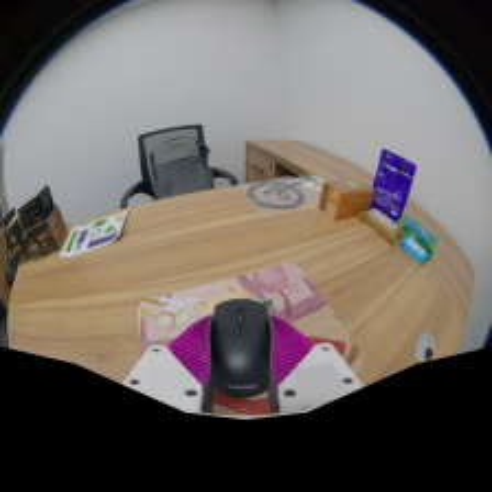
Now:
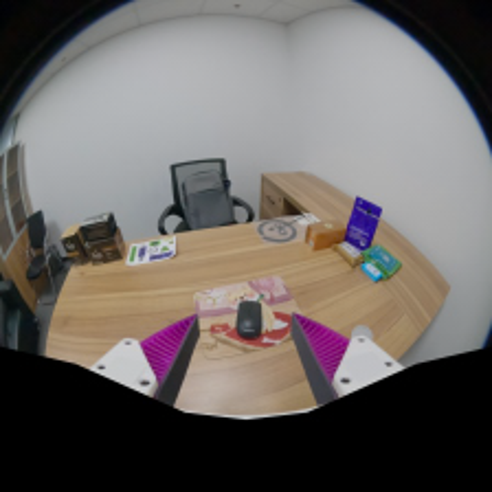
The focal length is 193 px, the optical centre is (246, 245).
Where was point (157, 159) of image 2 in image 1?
[126, 134]
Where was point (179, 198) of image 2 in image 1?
[147, 173]
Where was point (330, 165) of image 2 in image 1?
[327, 131]
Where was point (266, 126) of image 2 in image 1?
[251, 93]
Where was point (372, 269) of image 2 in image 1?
[415, 245]
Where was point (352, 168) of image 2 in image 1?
[354, 132]
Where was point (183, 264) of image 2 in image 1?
[128, 251]
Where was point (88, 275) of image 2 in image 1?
[29, 276]
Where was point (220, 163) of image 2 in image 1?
[197, 130]
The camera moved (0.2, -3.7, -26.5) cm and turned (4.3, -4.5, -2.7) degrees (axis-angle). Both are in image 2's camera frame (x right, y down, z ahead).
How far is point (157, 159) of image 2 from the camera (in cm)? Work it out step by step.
Same point in image 1: (126, 134)
Lens distortion: too large to triangulate
Estimated depth: about 147.6 cm
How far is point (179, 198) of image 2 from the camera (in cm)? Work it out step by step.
Same point in image 1: (147, 173)
Lens distortion: too large to triangulate
Estimated depth: about 132.3 cm
